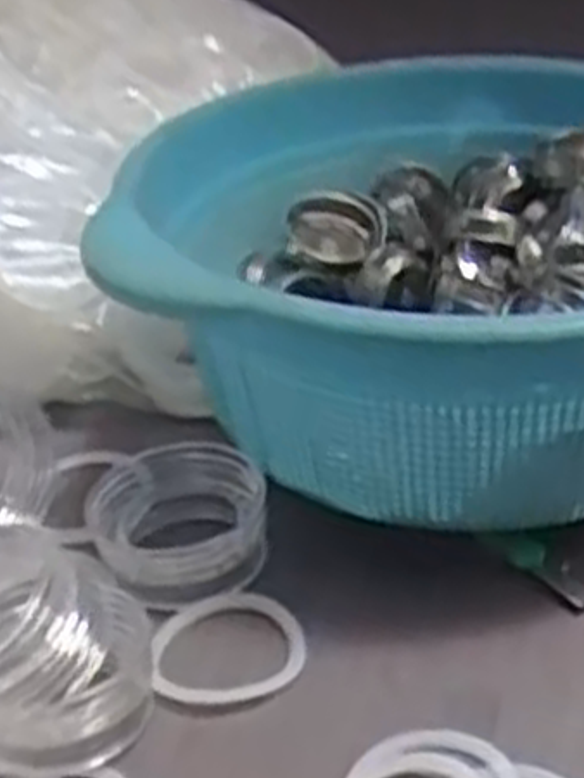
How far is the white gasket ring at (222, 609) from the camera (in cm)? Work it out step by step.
Endpoints: (151, 650), (306, 650)
True size ≈ 5.7 cm
Size in the image = 306 − 151 = 155 px
Focal length ≈ 1320 px
Depth = focal length × true size ÷ size in the image = 1320 × 5.7 ÷ 155 = 48.5 cm
